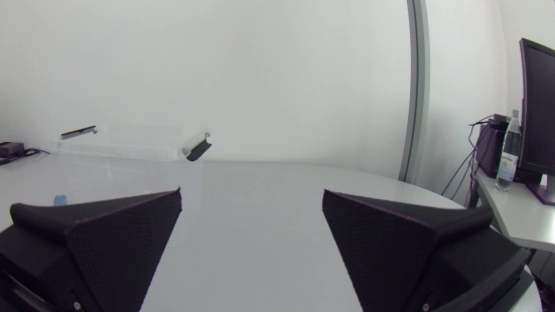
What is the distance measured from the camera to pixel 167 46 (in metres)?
0.660

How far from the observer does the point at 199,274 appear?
286mm

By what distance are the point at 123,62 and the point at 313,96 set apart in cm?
71.3

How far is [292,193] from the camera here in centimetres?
57.7

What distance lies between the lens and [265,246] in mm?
367

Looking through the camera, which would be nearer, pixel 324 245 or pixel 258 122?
pixel 324 245

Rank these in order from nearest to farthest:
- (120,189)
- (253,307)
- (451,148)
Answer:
(253,307), (120,189), (451,148)

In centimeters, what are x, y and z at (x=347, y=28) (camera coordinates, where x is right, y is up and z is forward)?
(27.1, 46.6, 73.3)

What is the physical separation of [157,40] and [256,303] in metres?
0.812

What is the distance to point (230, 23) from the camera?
0.672m

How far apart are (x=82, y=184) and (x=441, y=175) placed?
1.425m

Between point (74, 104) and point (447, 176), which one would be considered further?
point (447, 176)

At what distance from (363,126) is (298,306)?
74.4 cm

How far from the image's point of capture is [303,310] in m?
0.239

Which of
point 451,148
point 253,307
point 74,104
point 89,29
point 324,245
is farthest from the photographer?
point 451,148

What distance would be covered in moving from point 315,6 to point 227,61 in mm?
386

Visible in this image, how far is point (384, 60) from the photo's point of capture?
0.789 m

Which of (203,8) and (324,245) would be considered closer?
(324,245)

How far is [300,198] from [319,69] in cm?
47.0

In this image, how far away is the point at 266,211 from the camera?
481 millimetres

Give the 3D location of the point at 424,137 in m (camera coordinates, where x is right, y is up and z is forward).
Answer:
(0.468, 0.048, 0.618)

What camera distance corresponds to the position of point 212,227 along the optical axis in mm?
405

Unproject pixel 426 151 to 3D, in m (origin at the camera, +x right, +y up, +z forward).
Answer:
(0.726, 0.006, 0.944)
